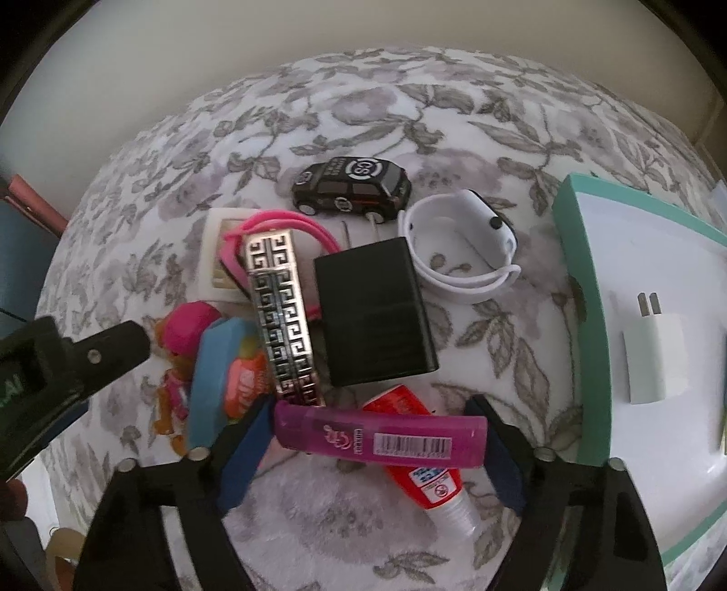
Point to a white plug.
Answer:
(654, 359)

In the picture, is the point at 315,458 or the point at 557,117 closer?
the point at 315,458

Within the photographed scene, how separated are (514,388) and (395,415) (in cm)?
6.3

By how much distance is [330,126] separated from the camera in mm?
187

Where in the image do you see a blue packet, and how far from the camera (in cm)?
(214, 378), 10.0 cm

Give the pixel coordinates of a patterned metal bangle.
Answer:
(284, 318)

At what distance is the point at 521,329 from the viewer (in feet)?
0.399

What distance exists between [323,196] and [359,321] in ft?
0.283

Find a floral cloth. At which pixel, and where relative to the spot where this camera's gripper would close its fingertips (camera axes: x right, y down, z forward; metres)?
(364, 114), offset (-0.005, -0.204, 0.054)

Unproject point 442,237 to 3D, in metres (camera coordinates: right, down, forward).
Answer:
(0.040, -0.045, 0.143)

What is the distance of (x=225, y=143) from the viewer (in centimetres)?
21.6

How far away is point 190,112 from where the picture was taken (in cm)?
29.0

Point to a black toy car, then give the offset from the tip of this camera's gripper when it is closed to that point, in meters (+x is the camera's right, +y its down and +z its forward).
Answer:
(352,189), offset (-0.009, -0.105, 0.007)

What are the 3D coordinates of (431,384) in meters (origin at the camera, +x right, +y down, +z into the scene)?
(0.029, 0.029, 0.122)

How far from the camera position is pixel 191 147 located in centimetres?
23.5

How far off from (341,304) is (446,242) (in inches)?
2.90

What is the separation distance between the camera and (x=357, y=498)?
0.365 ft

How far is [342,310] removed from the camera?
10.3cm

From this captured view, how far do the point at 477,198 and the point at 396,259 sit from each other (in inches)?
2.06

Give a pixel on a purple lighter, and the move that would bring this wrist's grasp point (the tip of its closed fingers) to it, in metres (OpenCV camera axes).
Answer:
(382, 437), offset (0.004, 0.002, -0.042)

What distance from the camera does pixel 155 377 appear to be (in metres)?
0.149

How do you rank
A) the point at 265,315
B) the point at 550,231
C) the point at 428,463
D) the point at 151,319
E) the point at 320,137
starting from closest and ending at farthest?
the point at 428,463
the point at 265,315
the point at 550,231
the point at 151,319
the point at 320,137

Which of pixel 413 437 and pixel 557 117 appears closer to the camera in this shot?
pixel 413 437
